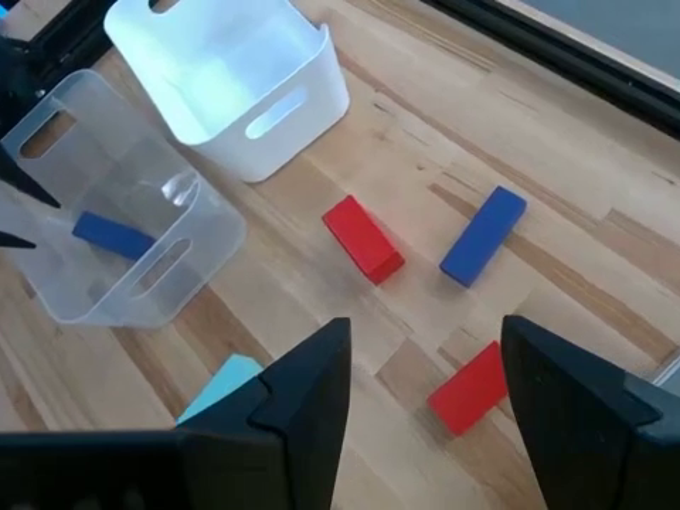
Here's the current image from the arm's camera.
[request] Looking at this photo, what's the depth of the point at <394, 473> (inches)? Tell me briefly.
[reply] Estimated at 12.0 inches.
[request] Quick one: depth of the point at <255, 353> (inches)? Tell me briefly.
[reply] Depth: 14.3 inches.
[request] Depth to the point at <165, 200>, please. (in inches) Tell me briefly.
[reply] About 17.4 inches from the camera.
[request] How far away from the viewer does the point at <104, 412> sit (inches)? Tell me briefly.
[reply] Depth: 15.4 inches.
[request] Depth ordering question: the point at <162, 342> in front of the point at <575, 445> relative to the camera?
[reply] No.
